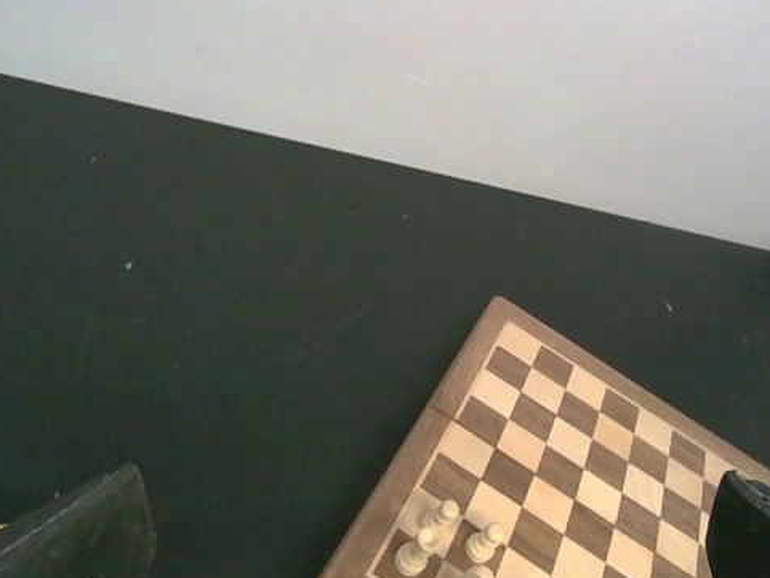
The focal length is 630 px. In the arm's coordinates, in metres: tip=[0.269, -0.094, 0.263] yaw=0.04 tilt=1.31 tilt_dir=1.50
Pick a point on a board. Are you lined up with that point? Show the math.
Board: pixel (548, 447)
Going straight down, the gripper lands: below the picture
Error right in the picture ≈ 0.173 m
Error up in the picture ≈ 0.198 m
Picture right, in the arm's axes = (cos(yaw), sin(yaw)) = (cos(0.04), sin(0.04)) = (0.999, 0.040)
Picture up, in the arm's axes = (-sin(yaw), cos(yaw)) = (-0.040, 0.999)
Move = error right × picture right + error up × picture up = 0.173 × (0.999, 0.040) + 0.198 × (-0.040, 0.999) = (0.165, 0.205) m
Target = tip + move = (0.269, -0.094) + (0.165, 0.205) = (0.434, 0.111) m
Length of the move = √(0.165² + 0.205²) = 0.263 m
Lined up (within 0.02 m)? 0.263 ≥ 0.02, so no
